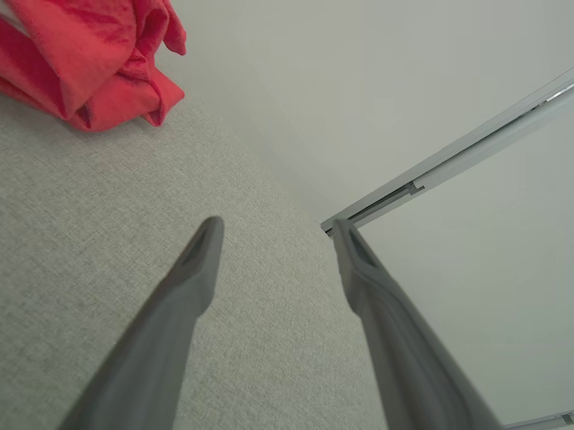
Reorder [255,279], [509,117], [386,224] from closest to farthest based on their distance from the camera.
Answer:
[255,279]
[509,117]
[386,224]

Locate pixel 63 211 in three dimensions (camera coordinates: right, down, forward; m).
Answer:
(-0.129, -0.002, 0.165)

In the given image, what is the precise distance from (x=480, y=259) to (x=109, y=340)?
85.2 cm

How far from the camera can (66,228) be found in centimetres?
16.2

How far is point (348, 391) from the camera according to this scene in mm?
269

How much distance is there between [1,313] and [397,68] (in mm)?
659

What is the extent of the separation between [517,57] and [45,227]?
29.41 inches

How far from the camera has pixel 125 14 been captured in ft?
0.558

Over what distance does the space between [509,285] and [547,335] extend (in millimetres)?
233

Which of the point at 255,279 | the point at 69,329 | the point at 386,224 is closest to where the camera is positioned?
the point at 69,329

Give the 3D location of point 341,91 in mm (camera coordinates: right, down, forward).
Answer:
(115, -261, 611)

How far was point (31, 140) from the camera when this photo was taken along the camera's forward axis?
17.1cm

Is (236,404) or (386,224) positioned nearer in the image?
(236,404)

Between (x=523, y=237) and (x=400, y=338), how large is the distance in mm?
853

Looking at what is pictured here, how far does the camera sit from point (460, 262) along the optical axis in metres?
0.773

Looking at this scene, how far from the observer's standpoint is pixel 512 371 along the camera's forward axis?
915mm

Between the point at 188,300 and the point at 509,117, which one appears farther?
the point at 509,117

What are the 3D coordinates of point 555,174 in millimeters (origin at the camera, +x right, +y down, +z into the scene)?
(595, -89, 628)

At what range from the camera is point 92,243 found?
0.168 meters

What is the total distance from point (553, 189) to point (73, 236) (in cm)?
87.3

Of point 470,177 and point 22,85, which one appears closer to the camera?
point 22,85

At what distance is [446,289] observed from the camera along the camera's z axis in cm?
81.7

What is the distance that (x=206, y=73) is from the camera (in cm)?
63.5
